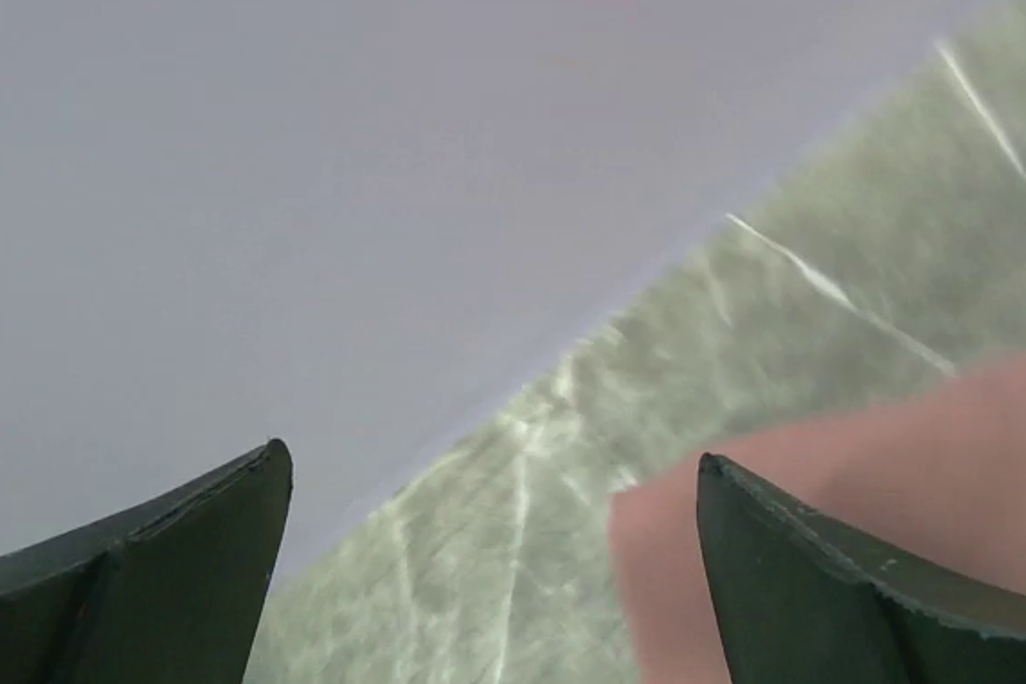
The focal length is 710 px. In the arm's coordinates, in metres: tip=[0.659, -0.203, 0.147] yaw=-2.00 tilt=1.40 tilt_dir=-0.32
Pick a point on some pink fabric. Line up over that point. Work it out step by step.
Pink fabric: pixel (972, 476)
Where the gripper would land: (685, 573)
Gap right in the image ≈ 0.088 m
Gap up in the image ≈ 0.016 m
Image right, in the arm's axes = (cos(yaw), sin(yaw)) = (cos(-2.00), sin(-2.00)) = (-0.416, -0.909)
Image up, in the arm's axes = (-sin(yaw), cos(yaw)) = (0.909, -0.416)
Move = gap right × image right + gap up × image up = 0.088 × (-0.416, -0.909) + 0.016 × (0.909, -0.416) = (-0.022, -0.087) m
New position = tip + move = (0.659, -0.203) + (-0.022, -0.087) = (0.637, -0.290) m
Distance to move = √((-0.022)² + (-0.087)²) = 0.090 m
Lined up to begin with (within 0.02 m)? 0.090 ≥ 0.02, so no
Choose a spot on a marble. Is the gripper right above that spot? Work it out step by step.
Marble: pixel (447, 661)
Where the gripper would land: (685, 573)
Gap right in the image ≈ -0.101 m
Gap up in the image ≈ -0.022 m
Image right, in the arm's axes = (cos(yaw), sin(yaw)) = (cos(-2.00), sin(-2.00)) = (-0.416, -0.909)
Image up, in the arm's axes = (-sin(yaw), cos(yaw)) = (0.909, -0.416)
Move = gap right × image right + gap up × image up = -0.101 × (-0.416, -0.909) + (-0.022) × (0.909, -0.416) = (0.022, 0.101) m
New position = tip + move = (0.659, -0.203) + (0.022, 0.101) = (0.681, -0.102) m
Distance to move = √(0.022² + 0.101²) = 0.103 m
Lined up (within 0.02 m)? 0.103 ≥ 0.02, so no
